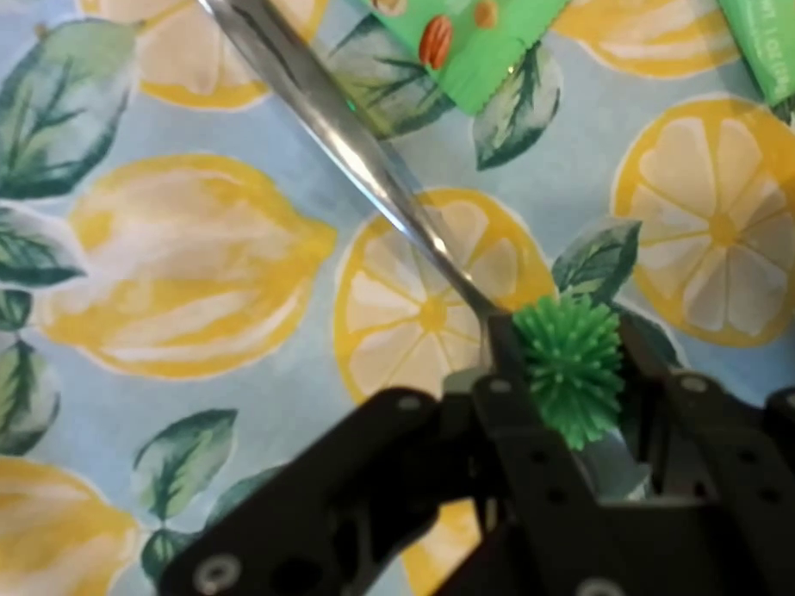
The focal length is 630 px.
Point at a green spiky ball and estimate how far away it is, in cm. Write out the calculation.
Location: (568, 334)
Edges: (560, 299), (596, 440)
Apparent size = √((596 − 560)² + (440 − 299)²) = 146 px
Physical size ≈ 3.7 cm
Depth = focal length × physical size ÷ apparent size = 630 × 3.7 ÷ 146 = 16.0 cm
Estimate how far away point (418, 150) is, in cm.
19.5
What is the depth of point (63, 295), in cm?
18.7
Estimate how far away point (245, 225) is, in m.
0.19
